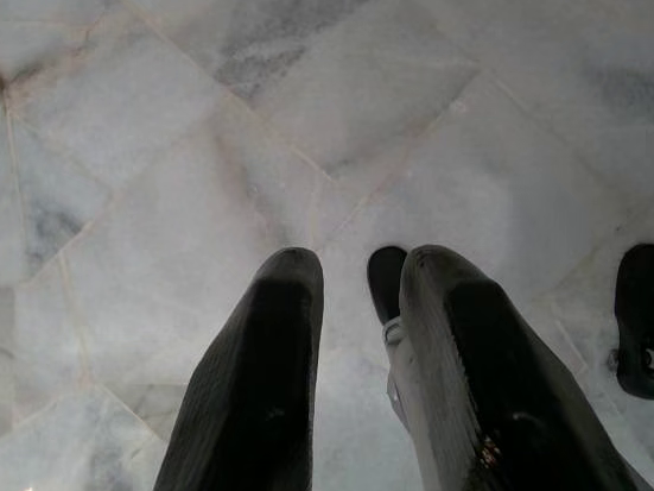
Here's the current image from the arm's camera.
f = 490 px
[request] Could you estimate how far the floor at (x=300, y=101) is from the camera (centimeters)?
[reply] approx. 67.9 centimetres
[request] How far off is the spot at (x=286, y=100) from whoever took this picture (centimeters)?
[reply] approx. 68.2 centimetres
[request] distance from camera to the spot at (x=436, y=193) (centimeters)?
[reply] approx. 66.0 centimetres
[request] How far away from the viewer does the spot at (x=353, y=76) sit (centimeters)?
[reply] approx. 66.9 centimetres
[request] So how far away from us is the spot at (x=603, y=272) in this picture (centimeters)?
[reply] approx. 63.9 centimetres
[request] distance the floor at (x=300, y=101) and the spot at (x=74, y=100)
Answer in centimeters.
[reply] approx. 35.0 centimetres
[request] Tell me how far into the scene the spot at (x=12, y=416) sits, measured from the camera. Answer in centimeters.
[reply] approx. 75.5 centimetres
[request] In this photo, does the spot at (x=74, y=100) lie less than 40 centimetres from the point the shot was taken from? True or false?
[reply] false
